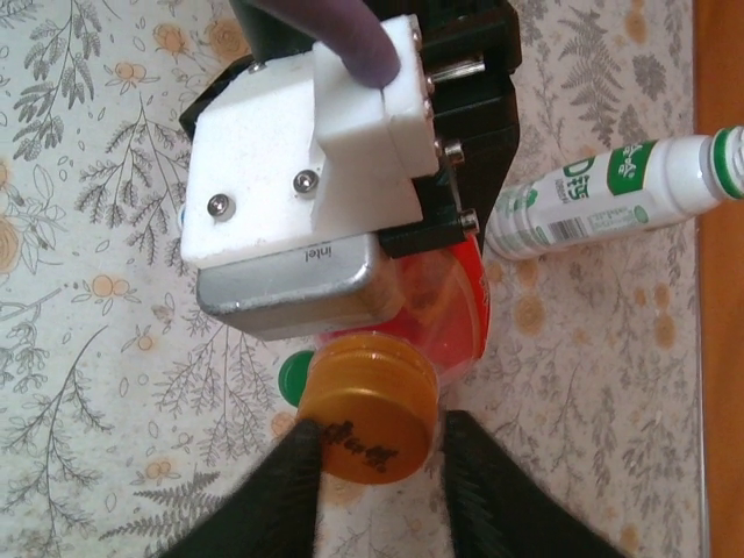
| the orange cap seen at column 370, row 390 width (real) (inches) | 1.1 |
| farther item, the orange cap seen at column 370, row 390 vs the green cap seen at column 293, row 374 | green cap |
